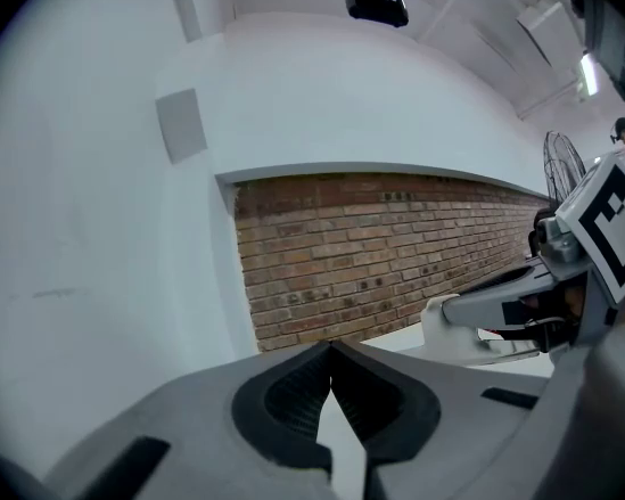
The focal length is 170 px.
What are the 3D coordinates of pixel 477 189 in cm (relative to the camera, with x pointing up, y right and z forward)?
(47.6, 122.0, 92.5)

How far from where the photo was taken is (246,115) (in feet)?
1.93

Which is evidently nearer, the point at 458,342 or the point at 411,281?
the point at 458,342

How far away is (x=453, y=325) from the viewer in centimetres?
12.7

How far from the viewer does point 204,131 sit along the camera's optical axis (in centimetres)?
47.0

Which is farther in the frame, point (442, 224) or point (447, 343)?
point (442, 224)

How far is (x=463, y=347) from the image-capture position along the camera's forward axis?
11.2cm

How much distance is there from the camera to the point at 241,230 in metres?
0.71

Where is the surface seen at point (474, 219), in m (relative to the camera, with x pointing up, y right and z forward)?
(0.229, 1.104, 0.888)

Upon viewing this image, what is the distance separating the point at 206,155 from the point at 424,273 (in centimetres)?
109.4

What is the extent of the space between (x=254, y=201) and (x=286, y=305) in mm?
470

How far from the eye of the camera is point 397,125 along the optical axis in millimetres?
686

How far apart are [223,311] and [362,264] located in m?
0.58

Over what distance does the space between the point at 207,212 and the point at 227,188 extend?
22.8 cm

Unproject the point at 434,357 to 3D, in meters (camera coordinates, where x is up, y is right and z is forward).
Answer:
(-0.112, 0.126, 0.135)

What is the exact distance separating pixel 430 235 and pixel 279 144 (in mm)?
870

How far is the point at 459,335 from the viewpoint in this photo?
119 millimetres

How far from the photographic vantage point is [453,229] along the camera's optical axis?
33.43 inches

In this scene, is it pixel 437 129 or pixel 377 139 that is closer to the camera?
pixel 377 139

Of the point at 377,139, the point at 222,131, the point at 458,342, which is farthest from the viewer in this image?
the point at 377,139

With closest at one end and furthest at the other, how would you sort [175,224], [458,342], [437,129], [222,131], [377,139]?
1. [458,342]
2. [175,224]
3. [222,131]
4. [377,139]
5. [437,129]

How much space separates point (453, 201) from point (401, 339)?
95.7cm

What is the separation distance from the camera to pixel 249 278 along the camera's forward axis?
0.69m
